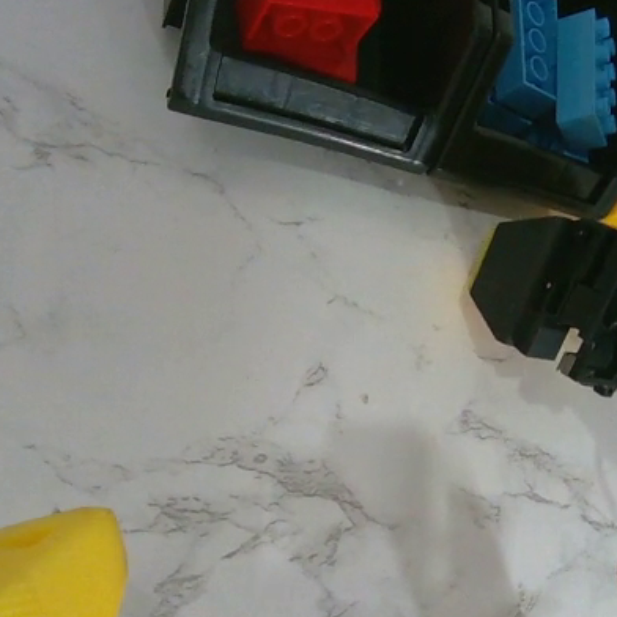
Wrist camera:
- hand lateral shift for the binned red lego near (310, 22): 2.7 cm left
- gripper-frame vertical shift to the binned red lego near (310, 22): 6.6 cm up
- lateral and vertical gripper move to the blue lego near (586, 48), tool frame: 10.7 cm right / 5.4 cm up
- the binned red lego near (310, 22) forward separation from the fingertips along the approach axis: 20.6 cm
